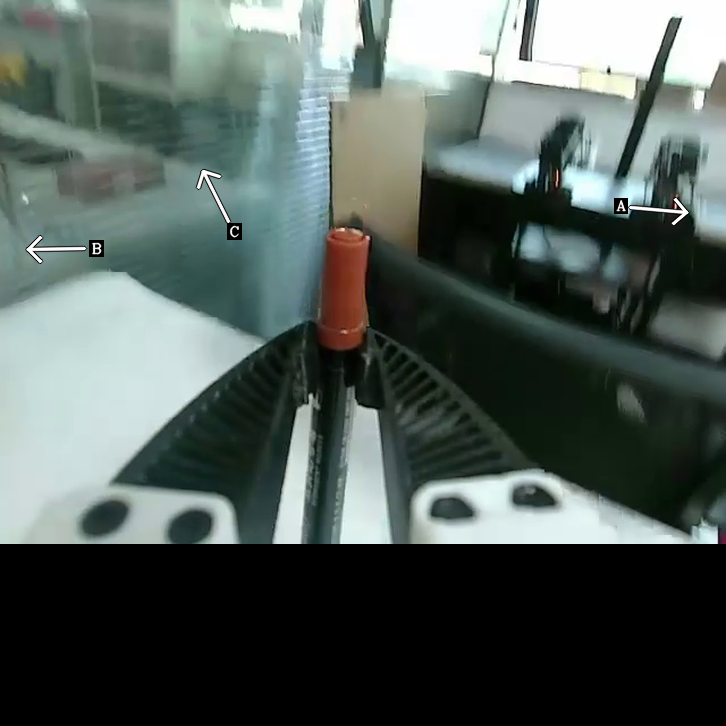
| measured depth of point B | 79.2 cm |
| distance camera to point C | 103.3 cm |
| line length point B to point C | 34.9 cm |
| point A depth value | 131.3 cm |
